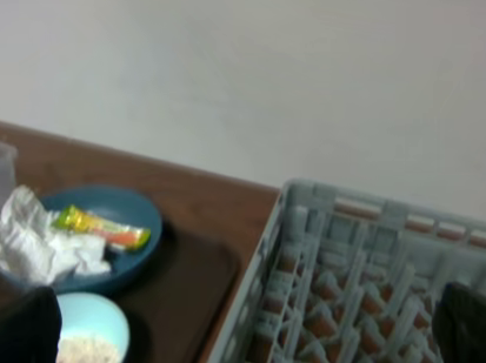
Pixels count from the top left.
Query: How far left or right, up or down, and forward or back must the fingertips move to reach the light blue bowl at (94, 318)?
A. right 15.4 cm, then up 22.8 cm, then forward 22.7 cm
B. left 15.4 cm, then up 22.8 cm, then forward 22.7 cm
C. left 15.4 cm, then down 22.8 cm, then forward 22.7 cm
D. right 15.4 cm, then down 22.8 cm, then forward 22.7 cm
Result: C.
